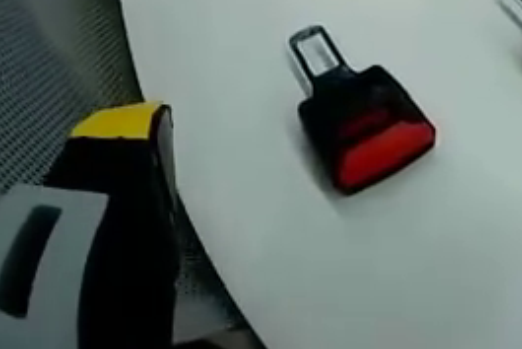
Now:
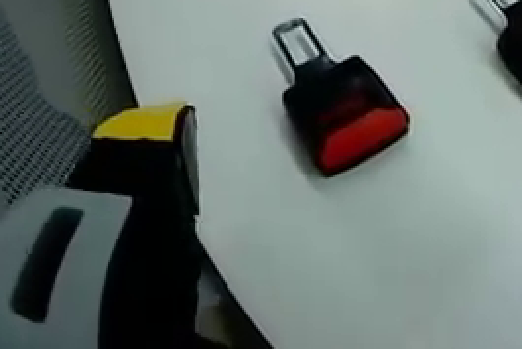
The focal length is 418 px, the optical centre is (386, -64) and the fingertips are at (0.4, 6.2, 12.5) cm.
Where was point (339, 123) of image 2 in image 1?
[360, 137]
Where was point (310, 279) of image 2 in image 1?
[329, 304]
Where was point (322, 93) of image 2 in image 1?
[341, 105]
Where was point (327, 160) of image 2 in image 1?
[347, 177]
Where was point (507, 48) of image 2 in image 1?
out of view
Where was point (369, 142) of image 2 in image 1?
[393, 157]
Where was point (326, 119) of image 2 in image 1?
[345, 133]
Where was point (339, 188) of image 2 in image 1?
[362, 206]
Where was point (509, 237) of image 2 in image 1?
out of view
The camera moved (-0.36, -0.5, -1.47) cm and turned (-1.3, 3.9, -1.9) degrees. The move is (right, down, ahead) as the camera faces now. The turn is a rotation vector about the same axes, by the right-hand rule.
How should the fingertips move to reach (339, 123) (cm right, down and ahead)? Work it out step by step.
Match in image 1: (360, 137)
Lens distortion: too large to triangulate
Depth: about 17.9 cm
Right of the camera: about -2.1 cm
Down from the camera: about 8.6 cm
Offset = (right, down, depth) - fingertips = (-2.1, 8.6, 17.9) - (0.4, 6.2, 12.5) = (-2.5, 2.4, 5.4) cm
Is that point where the fingertips would close? no
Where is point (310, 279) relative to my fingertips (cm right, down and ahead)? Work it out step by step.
Match in image 1: (329, 304)
Lens distortion: too large to triangulate
Depth: about 14.1 cm
Right of the camera: about -3.5 cm
Down from the camera: about 15.7 cm
Offset = (right, down, depth) - fingertips = (-3.5, 15.7, 14.1) - (0.4, 6.2, 12.5) = (-3.9, 9.5, 1.6) cm
Is that point where the fingertips would close? no
